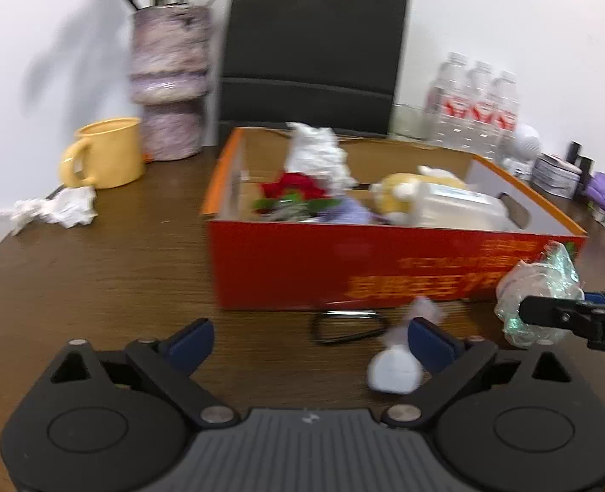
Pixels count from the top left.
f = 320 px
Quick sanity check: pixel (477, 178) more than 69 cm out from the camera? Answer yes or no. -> no
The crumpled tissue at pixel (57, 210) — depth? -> 27.5 cm
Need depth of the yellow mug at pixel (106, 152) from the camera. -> 33.5 cm
